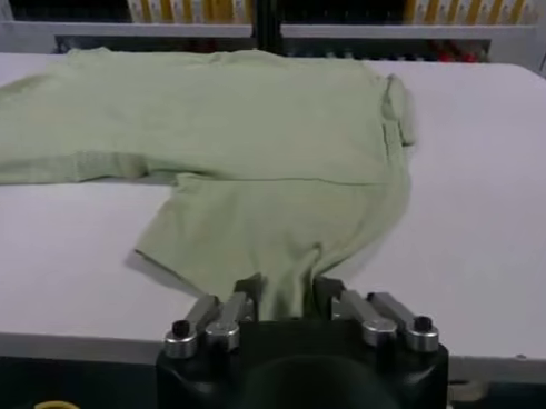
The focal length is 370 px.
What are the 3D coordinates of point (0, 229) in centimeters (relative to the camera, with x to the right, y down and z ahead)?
(-24.6, 2.3, 33.2)

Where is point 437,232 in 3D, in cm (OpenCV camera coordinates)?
(15.2, 2.6, 33.5)

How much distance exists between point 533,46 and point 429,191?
130.4 centimetres

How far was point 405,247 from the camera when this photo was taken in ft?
1.054

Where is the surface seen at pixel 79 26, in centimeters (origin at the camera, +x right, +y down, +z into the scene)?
(-70.0, -64.5, 134.2)

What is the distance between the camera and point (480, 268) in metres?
0.302

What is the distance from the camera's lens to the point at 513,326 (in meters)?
0.260

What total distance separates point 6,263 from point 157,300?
0.450 ft

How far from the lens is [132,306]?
27.0 centimetres

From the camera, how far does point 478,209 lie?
361 mm

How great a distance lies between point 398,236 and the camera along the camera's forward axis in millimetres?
331

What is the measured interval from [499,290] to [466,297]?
1.18 inches

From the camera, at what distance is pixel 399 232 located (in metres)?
0.335

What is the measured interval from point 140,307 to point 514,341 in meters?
0.268

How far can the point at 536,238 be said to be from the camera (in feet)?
1.080

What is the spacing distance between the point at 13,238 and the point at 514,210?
0.471 meters

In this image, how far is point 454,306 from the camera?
0.273 m

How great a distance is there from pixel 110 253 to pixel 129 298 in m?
0.054
